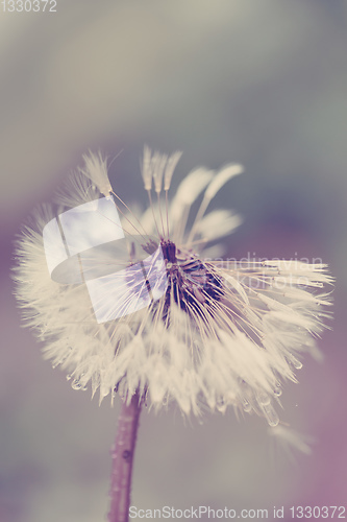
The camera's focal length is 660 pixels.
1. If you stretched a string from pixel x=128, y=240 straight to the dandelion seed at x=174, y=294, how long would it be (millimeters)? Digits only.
12
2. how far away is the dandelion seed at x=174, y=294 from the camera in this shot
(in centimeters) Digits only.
9.2
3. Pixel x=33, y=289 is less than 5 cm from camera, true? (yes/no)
no
